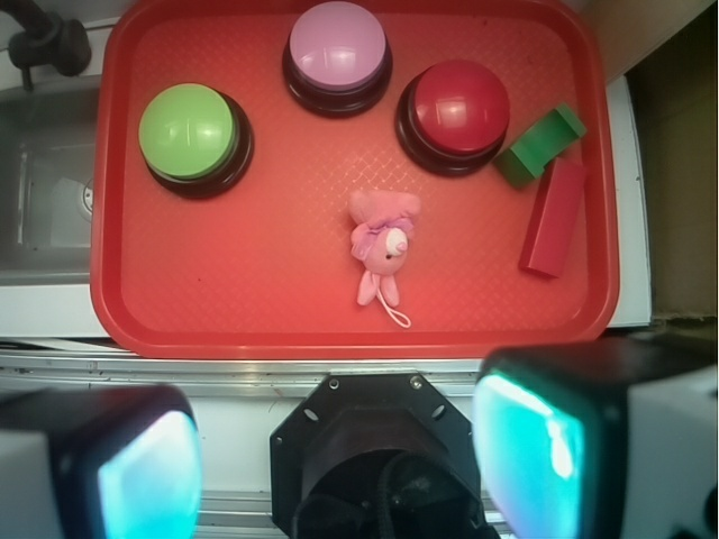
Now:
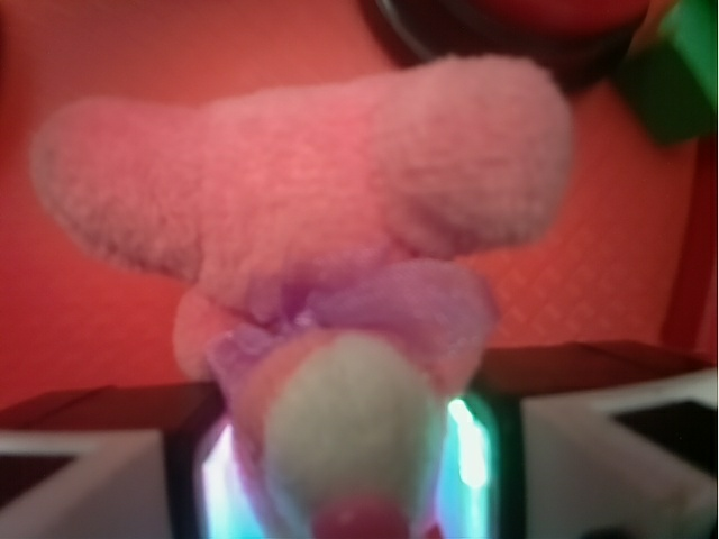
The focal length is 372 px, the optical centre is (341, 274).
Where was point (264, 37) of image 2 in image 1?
[357, 136]
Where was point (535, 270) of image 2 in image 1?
[463, 231]
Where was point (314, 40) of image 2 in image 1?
[376, 138]
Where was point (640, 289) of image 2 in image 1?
[510, 241]
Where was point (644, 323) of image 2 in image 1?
[512, 256]
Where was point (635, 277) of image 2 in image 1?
[508, 236]
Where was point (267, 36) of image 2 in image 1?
[358, 136]
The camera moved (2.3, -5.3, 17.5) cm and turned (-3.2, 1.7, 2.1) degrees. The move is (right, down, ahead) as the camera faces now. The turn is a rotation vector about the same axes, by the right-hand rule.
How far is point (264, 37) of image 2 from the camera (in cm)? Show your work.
In image 1: (357, 136)
Lens distortion: too large to triangulate
Depth by eye ~ 11.2 cm
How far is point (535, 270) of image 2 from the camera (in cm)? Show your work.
In image 1: (463, 231)
Lens distortion: small
Corrected for the turn = (463, 231) rotated by (3.2, -1.7, -2.1) degrees = (450, 206)
Shift in x = 450 - 535 = -85 px
Pixels from centre = 450 - 341 = 109 px
Depth = (focal length * move right - pixels from centre * move ahead) / shift = (372 * 2.3 - 109 * 17.5) / (-85) = (855.6 - 1907.5) / (-85) = -1051.9 / (-85) = 12.4 cm
